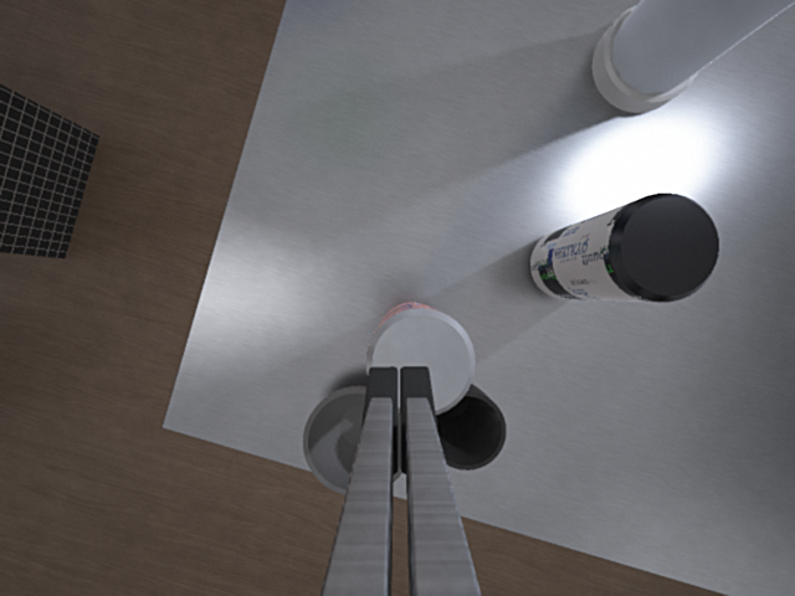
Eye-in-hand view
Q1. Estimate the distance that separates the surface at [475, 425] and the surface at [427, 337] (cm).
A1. 14.0

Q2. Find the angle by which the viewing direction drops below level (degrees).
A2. 89

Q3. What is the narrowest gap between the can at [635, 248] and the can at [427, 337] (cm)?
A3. 9.5

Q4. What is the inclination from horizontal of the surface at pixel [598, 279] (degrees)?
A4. 90

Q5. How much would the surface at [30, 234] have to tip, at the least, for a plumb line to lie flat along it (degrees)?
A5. 0

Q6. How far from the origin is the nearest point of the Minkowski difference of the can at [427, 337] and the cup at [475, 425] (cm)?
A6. 0.9

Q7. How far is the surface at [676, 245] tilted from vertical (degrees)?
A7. 90

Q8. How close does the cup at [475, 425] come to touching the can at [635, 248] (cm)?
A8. 10.7

